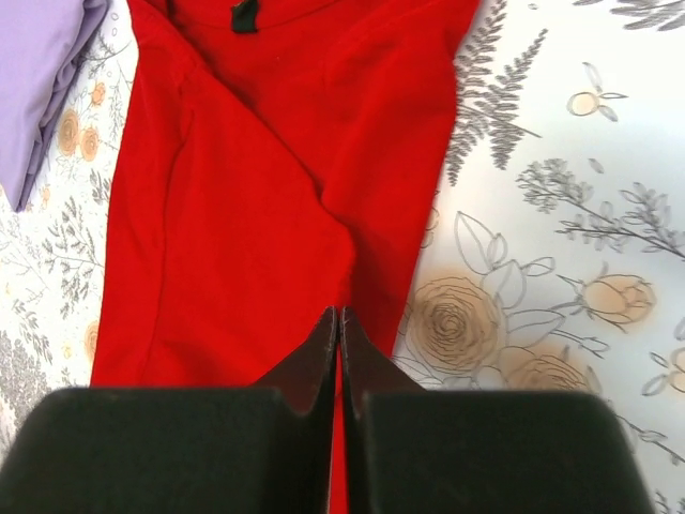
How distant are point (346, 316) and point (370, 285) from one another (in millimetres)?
48

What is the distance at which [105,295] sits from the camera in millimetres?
287

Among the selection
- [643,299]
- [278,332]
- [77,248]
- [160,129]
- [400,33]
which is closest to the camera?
[643,299]

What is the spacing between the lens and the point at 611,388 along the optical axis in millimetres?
136

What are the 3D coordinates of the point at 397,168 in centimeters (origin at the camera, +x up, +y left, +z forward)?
(3.8, -2.2, 17.3)

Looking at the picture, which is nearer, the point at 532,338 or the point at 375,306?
the point at 532,338

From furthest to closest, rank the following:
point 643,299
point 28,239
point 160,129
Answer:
point 28,239, point 160,129, point 643,299

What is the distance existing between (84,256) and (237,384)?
0.21 metres

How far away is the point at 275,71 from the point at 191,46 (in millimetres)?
68

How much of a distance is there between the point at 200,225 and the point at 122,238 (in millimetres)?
84

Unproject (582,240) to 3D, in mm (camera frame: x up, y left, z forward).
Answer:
(7, -80, 140)

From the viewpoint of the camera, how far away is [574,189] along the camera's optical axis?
0.463 feet

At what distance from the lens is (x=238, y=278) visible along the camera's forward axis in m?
0.22

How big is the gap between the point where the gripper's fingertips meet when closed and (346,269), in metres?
0.03

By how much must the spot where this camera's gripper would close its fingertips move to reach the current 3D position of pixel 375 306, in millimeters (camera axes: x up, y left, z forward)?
(0, -15, 30)

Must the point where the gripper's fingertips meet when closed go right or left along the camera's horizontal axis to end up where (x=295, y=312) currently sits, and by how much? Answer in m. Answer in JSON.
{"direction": "left", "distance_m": 0.020}

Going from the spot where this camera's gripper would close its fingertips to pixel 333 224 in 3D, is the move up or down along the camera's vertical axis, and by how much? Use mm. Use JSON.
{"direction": "up", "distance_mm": 35}

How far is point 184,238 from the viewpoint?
0.784 ft

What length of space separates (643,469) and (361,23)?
193mm

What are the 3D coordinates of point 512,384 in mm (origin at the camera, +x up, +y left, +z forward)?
(-45, -62, 153)

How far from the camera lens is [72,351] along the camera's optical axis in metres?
0.35

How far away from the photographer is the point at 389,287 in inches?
6.95

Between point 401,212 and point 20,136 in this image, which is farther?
point 20,136

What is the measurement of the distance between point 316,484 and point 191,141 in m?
0.22

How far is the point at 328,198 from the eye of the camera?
0.607ft

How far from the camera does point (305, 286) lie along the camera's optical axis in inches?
7.59

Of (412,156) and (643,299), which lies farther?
(412,156)
